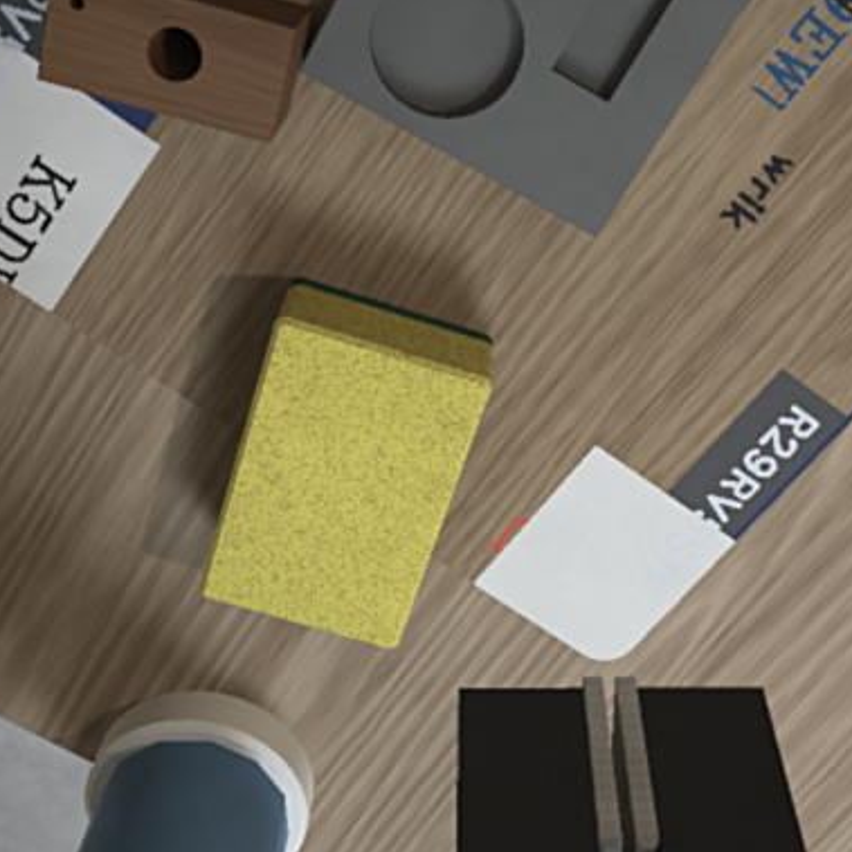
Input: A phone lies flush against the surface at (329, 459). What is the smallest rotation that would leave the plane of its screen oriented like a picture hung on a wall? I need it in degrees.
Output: 90
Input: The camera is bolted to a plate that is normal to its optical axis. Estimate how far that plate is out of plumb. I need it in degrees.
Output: 63
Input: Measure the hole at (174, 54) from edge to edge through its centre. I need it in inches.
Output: 0.7
